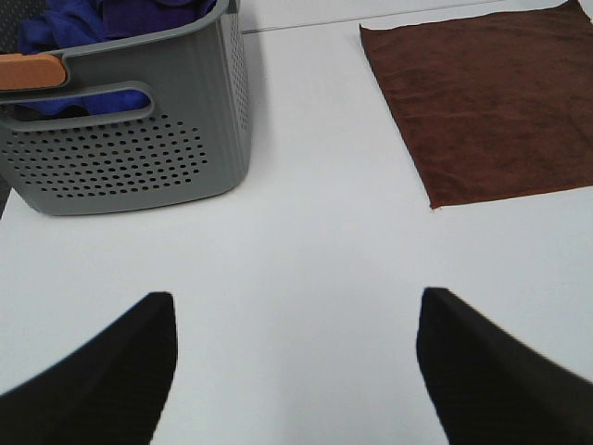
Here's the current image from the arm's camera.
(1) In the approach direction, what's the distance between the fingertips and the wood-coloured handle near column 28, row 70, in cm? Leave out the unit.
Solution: 23.7
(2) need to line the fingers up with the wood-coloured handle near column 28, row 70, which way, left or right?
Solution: left
